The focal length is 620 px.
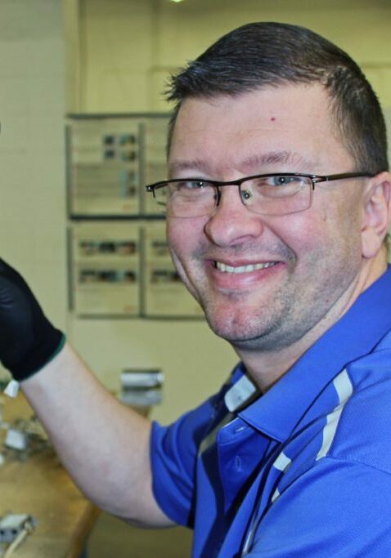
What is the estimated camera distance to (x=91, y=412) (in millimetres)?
1073

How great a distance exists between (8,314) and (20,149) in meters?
1.68

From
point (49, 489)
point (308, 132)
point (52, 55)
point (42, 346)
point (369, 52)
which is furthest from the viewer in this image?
point (369, 52)

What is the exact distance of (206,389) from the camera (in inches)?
107

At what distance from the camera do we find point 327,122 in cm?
79

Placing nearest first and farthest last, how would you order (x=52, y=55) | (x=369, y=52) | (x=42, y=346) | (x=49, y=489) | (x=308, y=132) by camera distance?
(x=308, y=132) < (x=42, y=346) < (x=49, y=489) < (x=52, y=55) < (x=369, y=52)

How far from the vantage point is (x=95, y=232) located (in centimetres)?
266

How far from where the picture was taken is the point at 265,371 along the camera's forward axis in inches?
35.4

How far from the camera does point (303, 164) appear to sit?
78cm

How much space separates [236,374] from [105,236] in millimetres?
1716

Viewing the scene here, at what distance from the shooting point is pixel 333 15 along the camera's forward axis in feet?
10.3

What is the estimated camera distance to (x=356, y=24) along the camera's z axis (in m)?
3.16

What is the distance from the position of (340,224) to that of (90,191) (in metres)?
1.98

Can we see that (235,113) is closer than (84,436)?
Yes

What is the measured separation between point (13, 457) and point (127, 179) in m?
1.51

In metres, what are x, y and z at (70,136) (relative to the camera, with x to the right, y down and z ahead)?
(-0.53, -0.61, 2.62)

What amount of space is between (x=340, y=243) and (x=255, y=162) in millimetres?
152

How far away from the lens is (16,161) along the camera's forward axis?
260cm

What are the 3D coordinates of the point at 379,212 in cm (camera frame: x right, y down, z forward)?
(26, -9, 86)

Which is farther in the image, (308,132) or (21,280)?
(21,280)

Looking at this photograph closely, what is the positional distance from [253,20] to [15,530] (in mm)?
2834

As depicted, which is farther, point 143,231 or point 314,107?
point 143,231

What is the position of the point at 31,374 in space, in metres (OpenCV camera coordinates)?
(-0.28, 0.16, 1.04)
